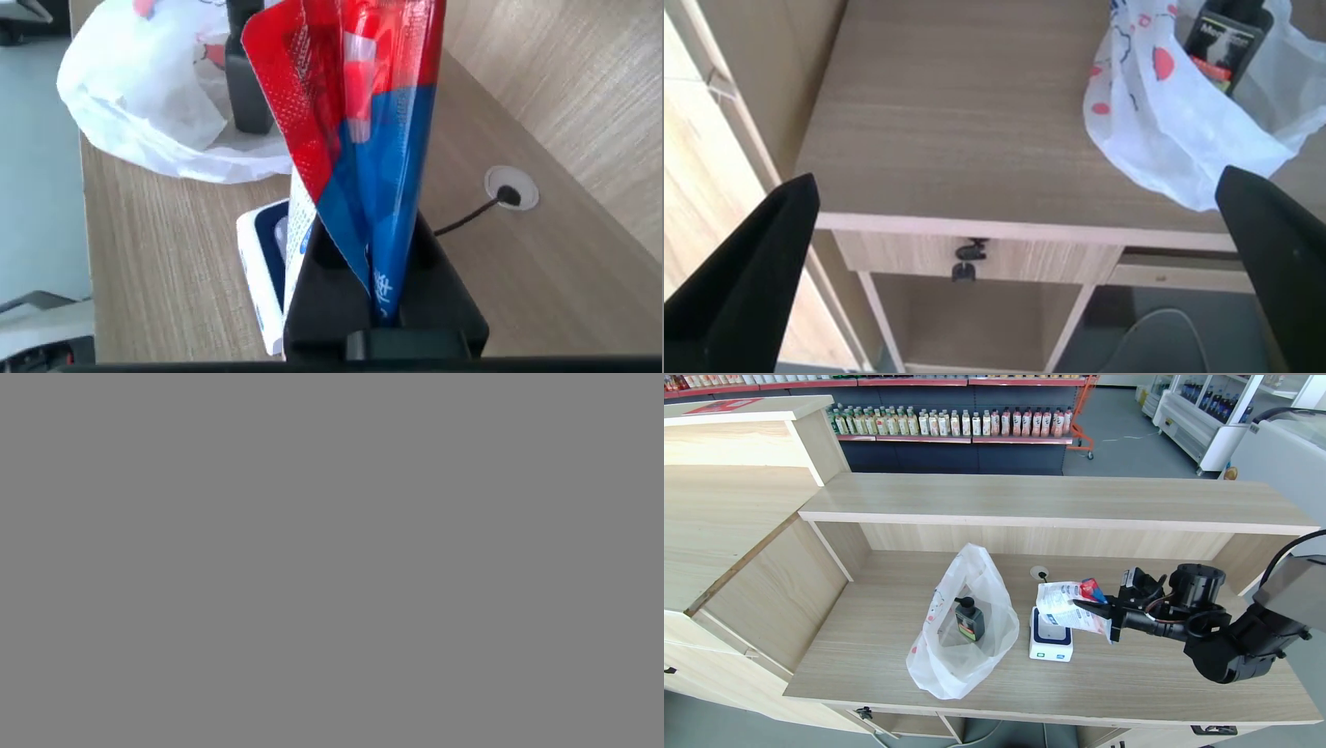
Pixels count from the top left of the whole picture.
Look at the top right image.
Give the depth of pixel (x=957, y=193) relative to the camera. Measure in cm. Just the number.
45.9
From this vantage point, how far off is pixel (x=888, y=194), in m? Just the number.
0.454
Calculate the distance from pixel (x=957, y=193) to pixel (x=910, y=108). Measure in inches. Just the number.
4.4
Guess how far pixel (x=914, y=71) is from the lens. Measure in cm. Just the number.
54.9
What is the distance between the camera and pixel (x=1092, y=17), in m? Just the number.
0.622
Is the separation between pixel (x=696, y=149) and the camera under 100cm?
Yes
